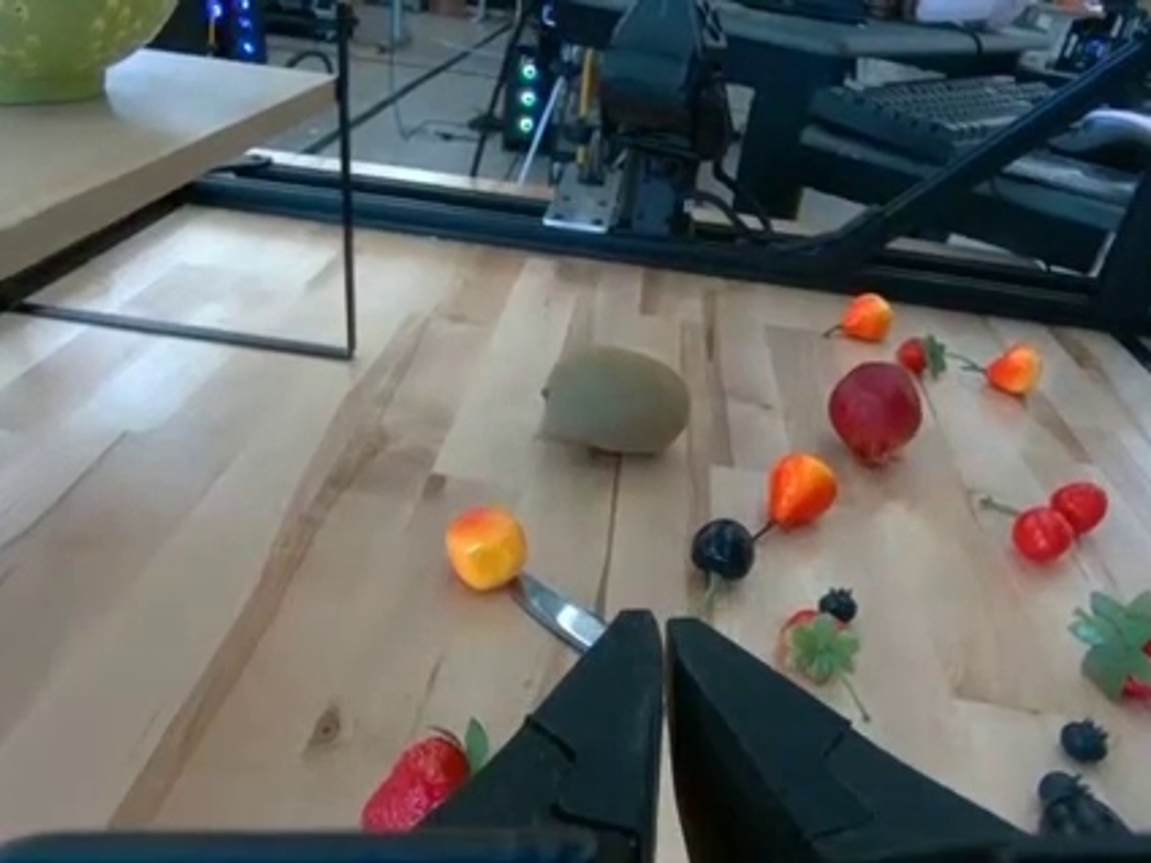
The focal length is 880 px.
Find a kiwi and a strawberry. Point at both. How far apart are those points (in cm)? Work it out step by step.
Kiwi: pixel (614, 392), depth: about 42.0 cm
Strawberry: pixel (1138, 652), depth: about 32.5 cm
Difference across the image: about 22.0 cm
Depth difference = 42.0 - 32.5 = 9.5 cm
Straight-line distance = sqrt(difference across the image^2 + depth difference^2) = sqrt(22.0^2 + 9.5^2) = 24.0 cm
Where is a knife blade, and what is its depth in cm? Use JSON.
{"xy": [565, 620], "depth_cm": 33.1}
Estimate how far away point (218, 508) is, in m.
0.369
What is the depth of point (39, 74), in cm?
29.9
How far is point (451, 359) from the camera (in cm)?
50.9
